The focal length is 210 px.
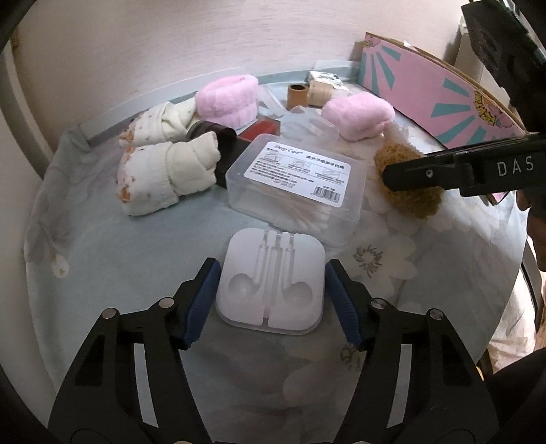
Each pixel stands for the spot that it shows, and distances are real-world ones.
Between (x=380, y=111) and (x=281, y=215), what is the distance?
0.17m

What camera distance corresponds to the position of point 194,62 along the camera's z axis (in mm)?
210

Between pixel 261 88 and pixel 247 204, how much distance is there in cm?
14.8

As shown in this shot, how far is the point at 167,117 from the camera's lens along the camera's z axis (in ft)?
0.56

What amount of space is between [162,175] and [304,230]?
10.4 cm

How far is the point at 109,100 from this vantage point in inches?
7.26

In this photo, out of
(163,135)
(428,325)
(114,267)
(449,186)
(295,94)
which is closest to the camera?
(428,325)

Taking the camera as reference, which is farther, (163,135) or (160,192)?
(163,135)

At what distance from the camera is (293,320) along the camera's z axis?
0.326 feet

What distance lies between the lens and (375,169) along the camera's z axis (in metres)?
0.18

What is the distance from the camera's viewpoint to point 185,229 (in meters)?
0.14

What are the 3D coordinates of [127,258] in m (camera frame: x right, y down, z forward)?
(-0.111, 0.039, 0.127)

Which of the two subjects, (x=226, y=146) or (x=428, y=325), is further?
(x=226, y=146)

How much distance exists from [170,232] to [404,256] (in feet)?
0.57

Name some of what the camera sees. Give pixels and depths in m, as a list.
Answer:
- white earphone case (271, 285): 0.108 m
- floral cloth (102, 246): 0.131 m

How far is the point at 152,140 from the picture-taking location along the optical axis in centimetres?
17.1

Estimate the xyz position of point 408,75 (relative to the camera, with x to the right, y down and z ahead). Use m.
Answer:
(0.199, -0.194, 0.211)

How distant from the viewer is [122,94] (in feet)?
0.63
